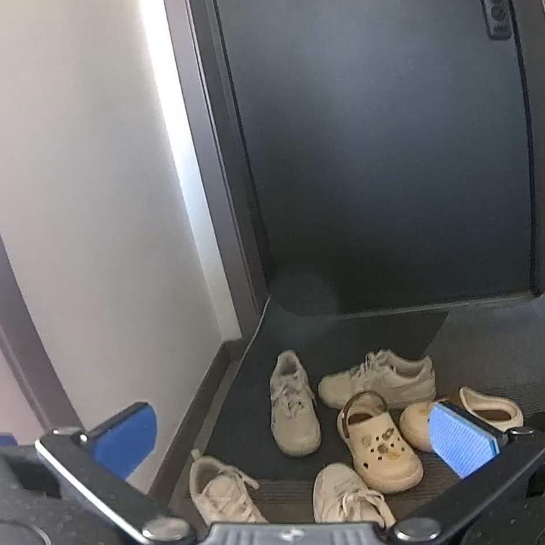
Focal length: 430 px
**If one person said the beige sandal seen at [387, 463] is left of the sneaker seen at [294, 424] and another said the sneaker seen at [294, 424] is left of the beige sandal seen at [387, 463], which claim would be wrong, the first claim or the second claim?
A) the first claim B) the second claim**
A

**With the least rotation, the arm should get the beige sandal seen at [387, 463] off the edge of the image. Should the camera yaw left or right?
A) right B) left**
B

